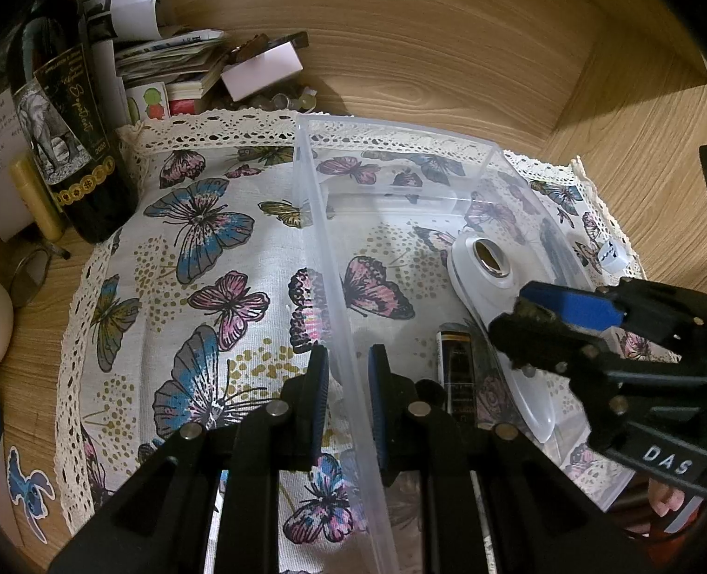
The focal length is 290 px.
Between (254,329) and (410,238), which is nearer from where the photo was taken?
(254,329)

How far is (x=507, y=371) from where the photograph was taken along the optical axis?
6.49 inches

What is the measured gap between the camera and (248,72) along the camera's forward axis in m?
0.19

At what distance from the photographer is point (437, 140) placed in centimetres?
18.4

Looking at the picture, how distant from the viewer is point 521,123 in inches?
13.85

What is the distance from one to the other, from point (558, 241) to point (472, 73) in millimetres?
291

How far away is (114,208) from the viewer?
0.17m

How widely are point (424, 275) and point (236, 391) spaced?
0.14 m

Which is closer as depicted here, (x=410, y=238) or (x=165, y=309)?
(x=165, y=309)

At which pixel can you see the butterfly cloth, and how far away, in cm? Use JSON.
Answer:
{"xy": [202, 243], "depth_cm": 17.8}

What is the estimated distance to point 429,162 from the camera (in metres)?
0.20

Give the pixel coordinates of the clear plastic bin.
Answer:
(332,270)

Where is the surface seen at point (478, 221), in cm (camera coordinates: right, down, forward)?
(11.7, -6.1, 24.4)

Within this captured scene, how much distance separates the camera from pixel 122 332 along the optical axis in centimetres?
13.4

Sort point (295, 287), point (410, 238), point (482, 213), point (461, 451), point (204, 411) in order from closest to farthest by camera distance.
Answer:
point (461, 451)
point (204, 411)
point (295, 287)
point (410, 238)
point (482, 213)

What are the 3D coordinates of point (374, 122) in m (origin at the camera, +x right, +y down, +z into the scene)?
(0.014, -0.108, 0.166)

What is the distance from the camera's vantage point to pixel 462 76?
0.29 m

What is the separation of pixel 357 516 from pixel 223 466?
87mm

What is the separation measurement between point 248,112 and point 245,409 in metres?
0.23
